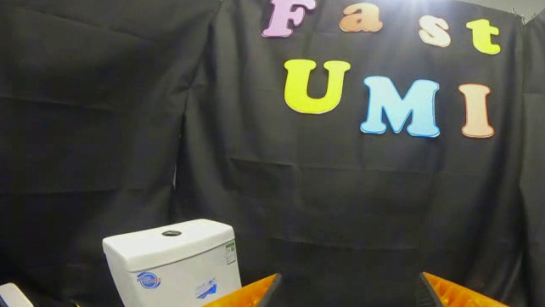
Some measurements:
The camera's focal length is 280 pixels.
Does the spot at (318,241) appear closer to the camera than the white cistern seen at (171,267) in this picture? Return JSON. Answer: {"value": false}
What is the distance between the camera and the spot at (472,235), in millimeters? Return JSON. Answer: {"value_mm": 903}
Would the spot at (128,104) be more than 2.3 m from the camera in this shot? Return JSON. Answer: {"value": false}
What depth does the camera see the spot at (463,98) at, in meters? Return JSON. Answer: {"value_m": 1.001}
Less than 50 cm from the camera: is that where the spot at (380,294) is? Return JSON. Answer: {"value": false}
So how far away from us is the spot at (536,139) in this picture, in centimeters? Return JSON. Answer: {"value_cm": 72.9}
